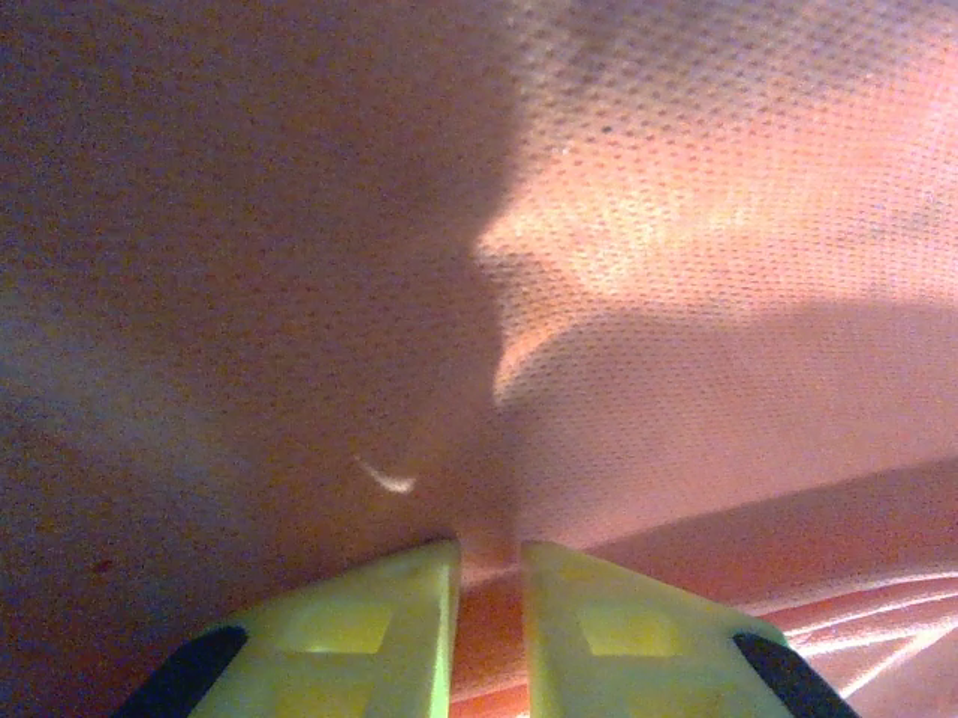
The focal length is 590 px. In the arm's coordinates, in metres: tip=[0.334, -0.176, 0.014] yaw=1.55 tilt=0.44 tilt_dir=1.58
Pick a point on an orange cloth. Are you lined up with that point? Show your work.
Orange cloth: at (674, 225)
Where the gripper would land: (483, 566)
Gap right in the picture ≈ 0.027 m
Gap up in the picture ≈ 0.054 m
Picture right, in the arm's axes = (cos(yaw), sin(yaw)) = (cos(1.55), sin(1.55)) = (0.021, 1.000)
Picture up, in the arm's axes = (-sin(yaw), cos(yaw)) = (-1.000, 0.021)
Move = gap right × picture right + gap up × picture up = 0.027 × (0.021, 1.000) + 0.054 × (-1.000, 0.021) = (-0.053, 0.028) m
Goal = tip + move = (0.334, -0.176) + (-0.053, 0.028) = (0.281, -0.148) m
Length of the move = √((-0.053)² + 0.028²) = 0.060 m
Lined up (within 0.02 m)? 0.060 ≥ 0.02, so no
